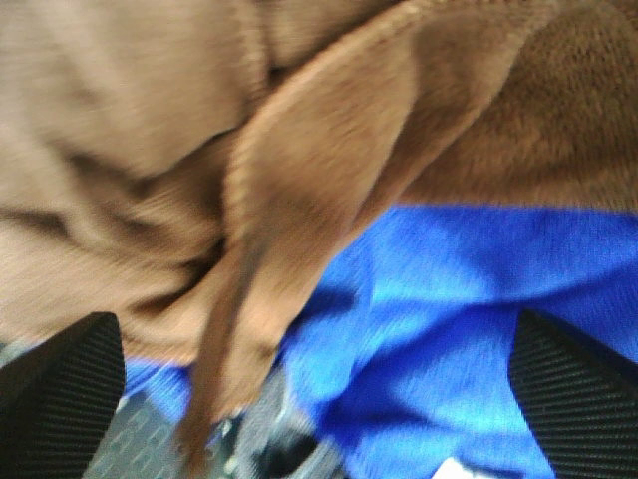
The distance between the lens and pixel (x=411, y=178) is 12.8 centimetres.
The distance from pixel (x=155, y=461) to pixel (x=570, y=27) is 20.4 centimetres.
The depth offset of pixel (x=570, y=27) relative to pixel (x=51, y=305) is -7.1 centimetres.
